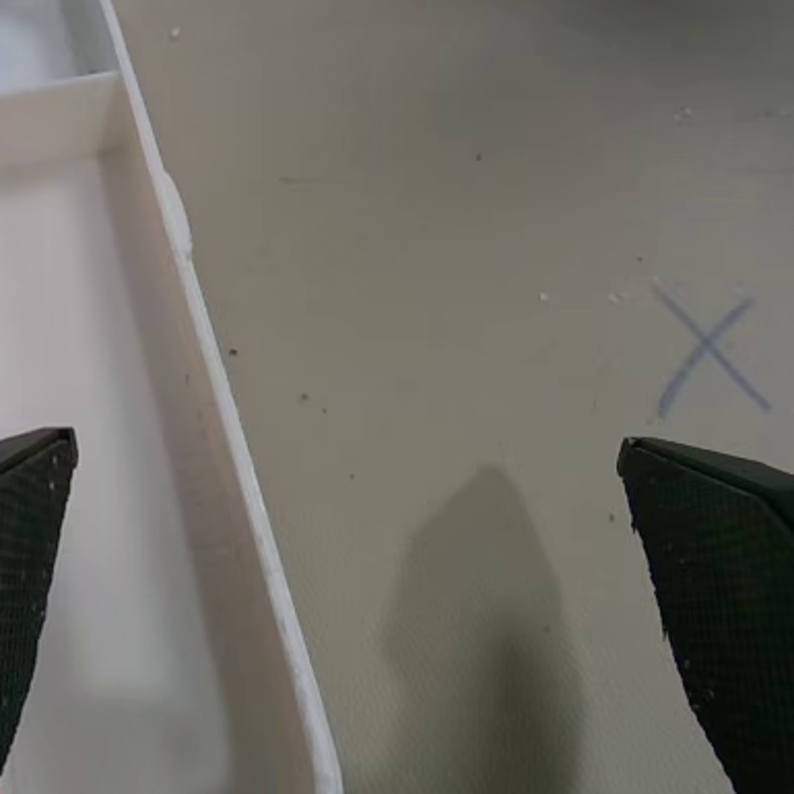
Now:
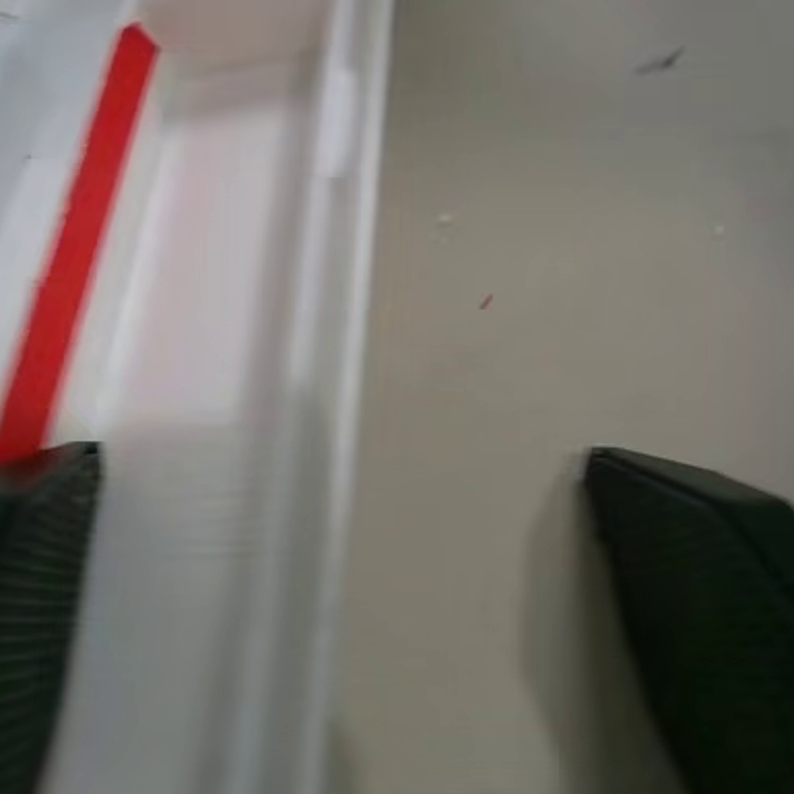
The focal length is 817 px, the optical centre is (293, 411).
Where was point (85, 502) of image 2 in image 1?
on the gripper
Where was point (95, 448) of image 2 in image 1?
on the gripper
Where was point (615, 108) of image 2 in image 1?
out of view
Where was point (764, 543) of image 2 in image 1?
on the gripper
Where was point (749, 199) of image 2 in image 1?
out of view
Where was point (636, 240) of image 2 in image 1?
out of view
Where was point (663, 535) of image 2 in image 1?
on the gripper
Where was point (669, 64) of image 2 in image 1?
out of view
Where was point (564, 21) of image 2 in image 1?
out of view
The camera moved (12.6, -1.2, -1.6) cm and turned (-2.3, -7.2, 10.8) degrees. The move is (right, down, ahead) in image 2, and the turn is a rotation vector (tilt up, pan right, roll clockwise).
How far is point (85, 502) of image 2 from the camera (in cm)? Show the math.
Match in image 1: it moves with the camera, so can't triangulate
Depth by eye: about 9.6 cm
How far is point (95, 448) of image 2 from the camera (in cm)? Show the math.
Match in image 1: it moves with the camera, so can't triangulate
Depth by eye: about 10.2 cm
